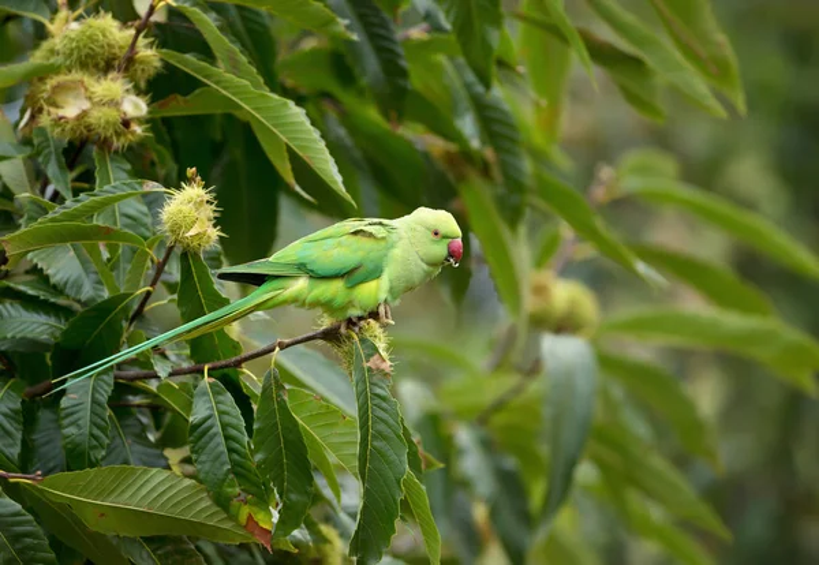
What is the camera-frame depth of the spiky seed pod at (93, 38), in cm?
867.4
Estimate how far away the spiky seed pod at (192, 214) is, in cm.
850.5
